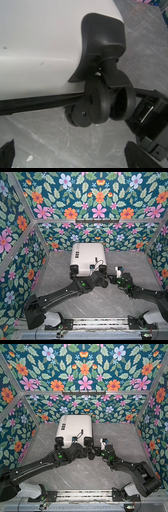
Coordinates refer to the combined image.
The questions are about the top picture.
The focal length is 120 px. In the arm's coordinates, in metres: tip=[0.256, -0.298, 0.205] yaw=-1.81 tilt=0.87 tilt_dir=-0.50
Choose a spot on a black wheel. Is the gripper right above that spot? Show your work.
Black wheel: pixel (93, 101)
Spot straight below the gripper: (45, 137)
Gap right in the picture ≈ 0.037 m
Gap up in the picture ≈ 0.044 m
Picture right, in the arm's axes = (cos(yaw), sin(yaw)) = (cos(-1.81), sin(-1.81)) = (-0.237, -0.972)
Picture up, in the arm's axes = (-sin(yaw), cos(yaw)) = (0.972, -0.237)
Move = gap right * picture right + gap up * picture up = 0.037 * (-0.237, -0.972) + 0.044 * (0.972, -0.237) = (0.034, -0.046) m
New position = tip + move = (0.256, -0.298) + (0.034, -0.046) = (0.290, -0.344) m
Distance to move = sqrt(0.034^2 + (-0.046)^2) = 0.057 m
Lined up (within 0.02 m)? 0.057 >= 0.02, so no
